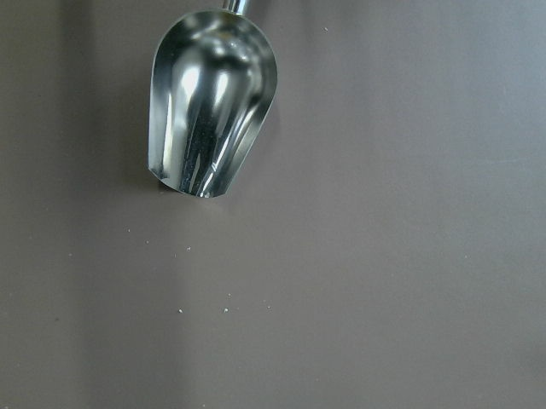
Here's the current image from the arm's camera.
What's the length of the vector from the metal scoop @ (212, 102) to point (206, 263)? approx 13.8 centimeters
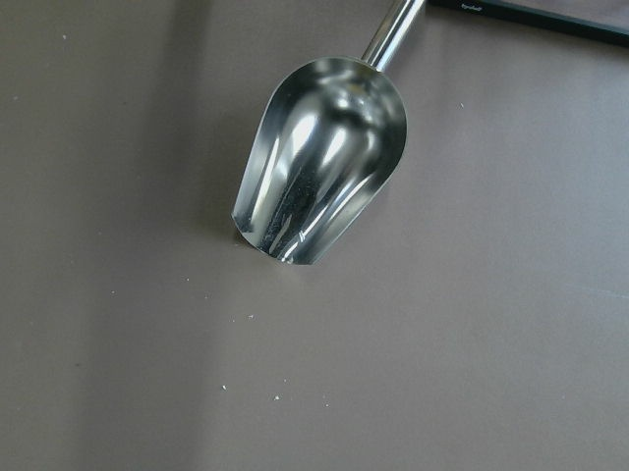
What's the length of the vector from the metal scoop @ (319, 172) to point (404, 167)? approx 7.1 centimeters
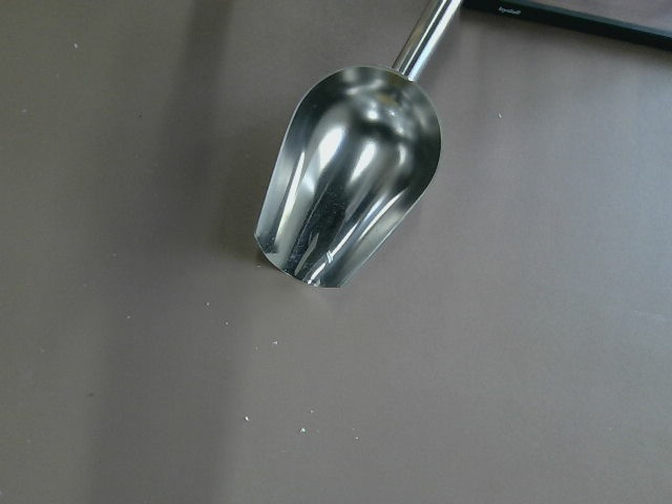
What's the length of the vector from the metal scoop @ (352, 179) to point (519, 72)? approx 15.0 centimeters
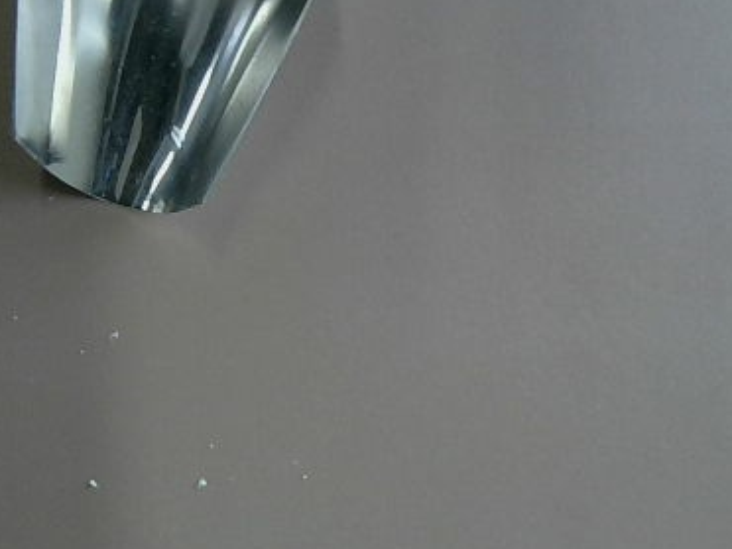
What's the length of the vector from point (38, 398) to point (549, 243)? approx 19.7 centimeters
